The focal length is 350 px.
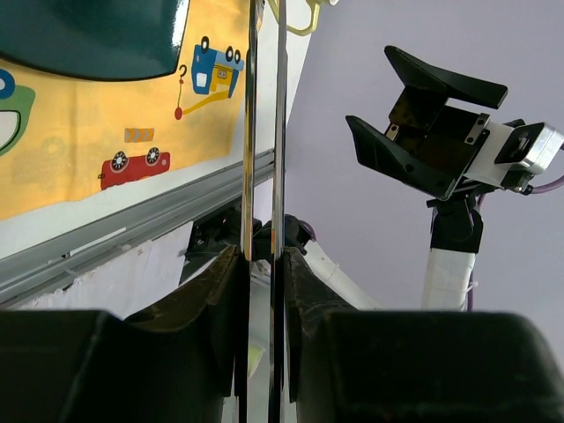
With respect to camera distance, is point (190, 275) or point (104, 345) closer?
point (104, 345)

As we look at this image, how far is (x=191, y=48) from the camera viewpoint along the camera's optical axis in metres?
0.359

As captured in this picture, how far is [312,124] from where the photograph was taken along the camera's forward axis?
2.622 ft

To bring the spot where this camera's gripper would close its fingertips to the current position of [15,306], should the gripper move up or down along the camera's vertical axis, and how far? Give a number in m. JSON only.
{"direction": "down", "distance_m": 0.058}

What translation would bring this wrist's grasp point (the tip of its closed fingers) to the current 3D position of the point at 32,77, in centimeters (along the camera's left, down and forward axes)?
(15.3, -10.6, 7.3)

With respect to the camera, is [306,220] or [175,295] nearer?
[175,295]

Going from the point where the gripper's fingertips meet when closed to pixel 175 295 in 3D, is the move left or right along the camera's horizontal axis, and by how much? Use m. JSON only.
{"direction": "left", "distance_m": 0.021}

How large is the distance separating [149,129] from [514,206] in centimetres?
71.7

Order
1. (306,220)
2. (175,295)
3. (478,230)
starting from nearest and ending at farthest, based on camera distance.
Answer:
(175,295), (478,230), (306,220)

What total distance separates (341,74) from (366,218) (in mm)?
332

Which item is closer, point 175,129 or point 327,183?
point 175,129

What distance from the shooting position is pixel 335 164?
811 millimetres

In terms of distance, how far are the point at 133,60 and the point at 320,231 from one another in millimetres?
671

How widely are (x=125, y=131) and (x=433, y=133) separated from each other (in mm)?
307

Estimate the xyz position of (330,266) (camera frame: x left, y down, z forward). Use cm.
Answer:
(-9.1, 8.6, 57.9)

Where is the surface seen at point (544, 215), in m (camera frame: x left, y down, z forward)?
(-0.542, 0.001, 0.689)

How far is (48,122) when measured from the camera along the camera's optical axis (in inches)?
9.64

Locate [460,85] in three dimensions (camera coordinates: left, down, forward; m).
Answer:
(-0.181, -0.127, 0.334)

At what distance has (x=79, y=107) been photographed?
0.263 metres

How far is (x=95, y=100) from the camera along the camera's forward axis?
0.895 ft

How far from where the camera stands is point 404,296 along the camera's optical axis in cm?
85.7

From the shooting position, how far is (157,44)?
0.286 metres

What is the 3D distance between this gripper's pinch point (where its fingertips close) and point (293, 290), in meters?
0.057

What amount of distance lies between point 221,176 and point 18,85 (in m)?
0.342

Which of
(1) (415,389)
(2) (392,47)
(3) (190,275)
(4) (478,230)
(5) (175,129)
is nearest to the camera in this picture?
(1) (415,389)

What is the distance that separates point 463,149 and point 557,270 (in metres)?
0.580

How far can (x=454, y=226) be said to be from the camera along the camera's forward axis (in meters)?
0.424
